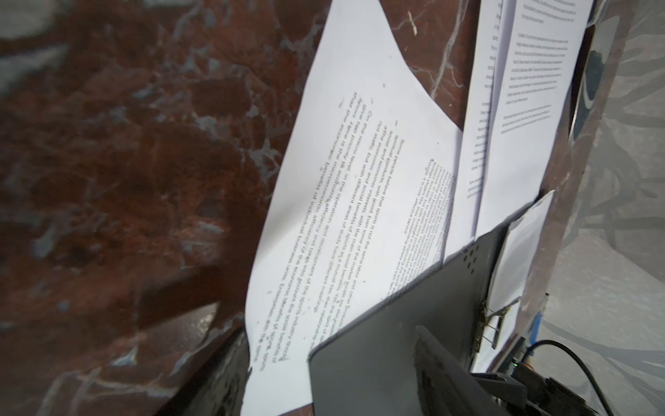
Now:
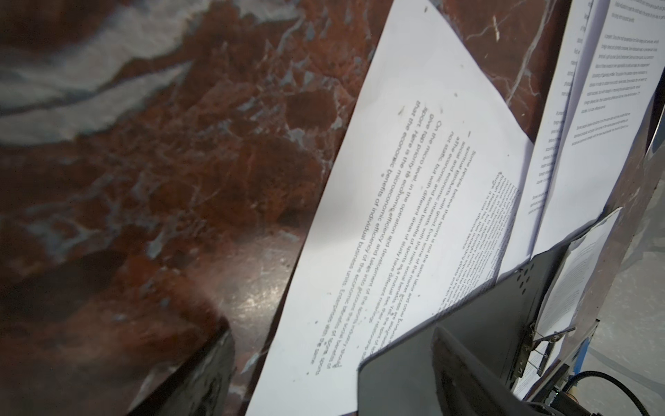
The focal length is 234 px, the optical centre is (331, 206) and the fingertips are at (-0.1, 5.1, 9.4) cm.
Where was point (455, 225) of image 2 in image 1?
[393, 211]
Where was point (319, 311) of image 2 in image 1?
[261, 311]
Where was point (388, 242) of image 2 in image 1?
[326, 231]
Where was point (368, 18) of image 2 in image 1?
[274, 8]
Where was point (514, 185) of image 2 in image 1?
[448, 171]
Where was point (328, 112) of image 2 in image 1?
[240, 100]
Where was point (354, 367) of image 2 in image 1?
[303, 358]
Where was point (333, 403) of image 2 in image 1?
[285, 397]
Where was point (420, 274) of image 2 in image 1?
[364, 260]
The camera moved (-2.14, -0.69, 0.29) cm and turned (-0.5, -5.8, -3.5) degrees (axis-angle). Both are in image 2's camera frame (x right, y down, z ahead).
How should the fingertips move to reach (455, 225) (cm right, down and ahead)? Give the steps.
In image 1: (393, 211)
Lens distortion: small
Without the rotation = (393, 211) rotated by (0.5, 5.8, 3.5) degrees = (419, 214)
Parallax in x = 419 - 455 = -36 px
Pixels from centre = 419 - 331 = 88 px
Depth = (focal length · move right - pixels from centre · move ahead) / parallax = (234 · (-2.14) - 88 · 0.29) / (-36) = (-500.76 - 25.52) / (-36) = -526.28 / (-36) = 14.6 cm
Right of the camera = (x - centre x) · depth / focal length = (455 - 331) · 14.6 / 234 = 7.7 cm
Down from the camera = (y - centre y) · depth / focal length = (225 - 206) · 14.6 / 234 = 1.2 cm
From the fingertips = (right, down, depth) - fingertips = (7.7, 1.2, 14.6) - (-0.1, 5.1, 9.4) = (7.8, -3.9, 5.2) cm
Between the fingers? no
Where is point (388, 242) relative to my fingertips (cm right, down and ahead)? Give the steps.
In image 1: (326, 231)
Lens distortion: small
Without the rotation = (326, 231) rotated by (0.5, 5.8, 3.5) degrees = (348, 229)
Parallax in x = 348 - 388 = -40 px
Pixels from centre = 348 - 331 = 17 px
Depth = (focal length · move right - pixels from centre · move ahead) / parallax = (234 · (-2.14) - 17 · 0.29) / (-40) = (-500.76 - 4.93) / (-40) = -505.69 / (-40) = 12.6 cm
Right of the camera ≈ 3.1 cm
Down from the camera ≈ 1.8 cm
From the fingertips = (right, down, depth) - fingertips = (3.1, 1.8, 12.6) - (-0.1, 5.1, 9.4) = (3.2, -3.3, 3.2) cm
Between the fingers? no
